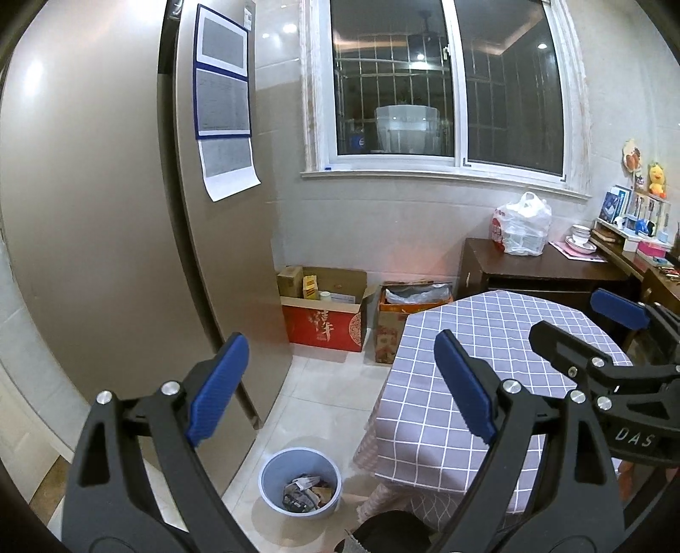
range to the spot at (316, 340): 4.6 feet
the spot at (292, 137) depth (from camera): 4.0 feet
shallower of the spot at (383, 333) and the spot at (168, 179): the spot at (168, 179)
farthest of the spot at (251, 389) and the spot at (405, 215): the spot at (405, 215)
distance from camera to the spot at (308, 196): 4.3 feet
